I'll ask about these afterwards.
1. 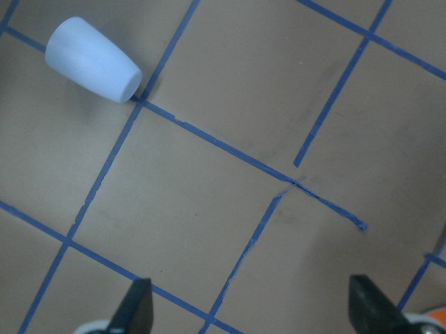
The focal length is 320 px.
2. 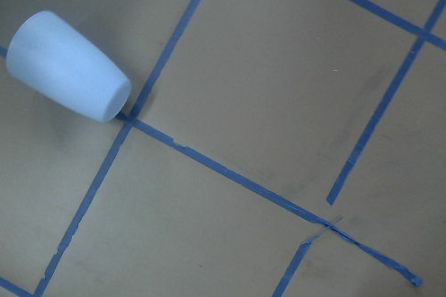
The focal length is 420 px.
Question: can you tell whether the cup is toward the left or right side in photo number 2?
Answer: left

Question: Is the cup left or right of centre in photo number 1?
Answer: left

